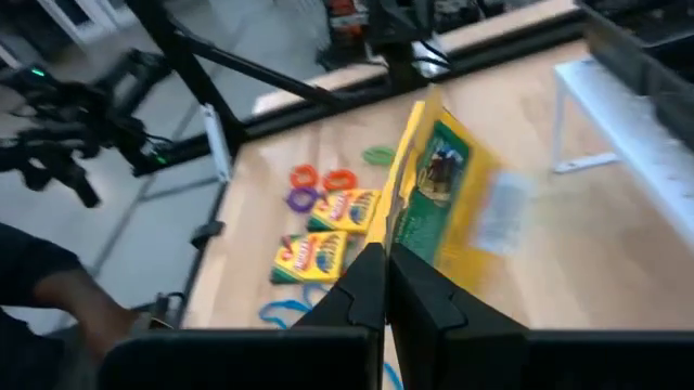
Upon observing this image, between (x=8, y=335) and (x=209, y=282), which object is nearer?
(x=209, y=282)

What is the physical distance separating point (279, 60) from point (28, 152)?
8.448 feet

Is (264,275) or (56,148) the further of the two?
(56,148)

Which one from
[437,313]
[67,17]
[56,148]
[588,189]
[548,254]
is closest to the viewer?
[437,313]

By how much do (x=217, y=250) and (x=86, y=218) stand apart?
262.4 centimetres

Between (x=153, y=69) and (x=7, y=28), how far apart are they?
5.32m

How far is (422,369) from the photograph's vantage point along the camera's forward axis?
6.8 centimetres

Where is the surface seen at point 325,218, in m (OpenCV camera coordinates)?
(-0.033, 0.031, 0.491)

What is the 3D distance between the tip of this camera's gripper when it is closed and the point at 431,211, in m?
0.03

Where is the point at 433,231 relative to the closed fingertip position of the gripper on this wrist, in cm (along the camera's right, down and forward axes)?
(2.1, -0.5, 2.4)

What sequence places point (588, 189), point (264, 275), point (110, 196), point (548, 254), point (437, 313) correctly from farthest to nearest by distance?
point (110, 196) → point (264, 275) → point (588, 189) → point (548, 254) → point (437, 313)

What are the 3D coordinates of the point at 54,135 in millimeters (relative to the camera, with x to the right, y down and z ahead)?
(-492, -101, 577)

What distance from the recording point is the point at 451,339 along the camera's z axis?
5.4cm

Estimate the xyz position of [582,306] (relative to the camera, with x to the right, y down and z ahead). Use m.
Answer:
(0.215, 0.101, 0.318)

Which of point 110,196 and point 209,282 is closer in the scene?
point 209,282

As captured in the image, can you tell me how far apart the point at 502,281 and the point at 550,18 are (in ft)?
1.70

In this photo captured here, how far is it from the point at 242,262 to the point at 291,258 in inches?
3.54

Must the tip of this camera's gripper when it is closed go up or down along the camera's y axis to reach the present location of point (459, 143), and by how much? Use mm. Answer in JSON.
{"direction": "up", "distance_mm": 40}

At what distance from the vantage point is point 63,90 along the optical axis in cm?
62.7

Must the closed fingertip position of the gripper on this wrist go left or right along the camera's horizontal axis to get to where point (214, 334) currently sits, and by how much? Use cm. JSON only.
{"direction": "left", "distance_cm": 2.4}

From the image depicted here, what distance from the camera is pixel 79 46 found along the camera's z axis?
181.22 inches

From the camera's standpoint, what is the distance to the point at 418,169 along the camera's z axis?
130 millimetres

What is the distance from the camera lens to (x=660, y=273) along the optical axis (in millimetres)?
314

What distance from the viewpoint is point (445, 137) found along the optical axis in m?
0.14

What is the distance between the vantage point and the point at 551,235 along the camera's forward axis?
0.37 m

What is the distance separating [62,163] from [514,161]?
0.72 metres

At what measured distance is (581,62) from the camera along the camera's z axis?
0.33 m
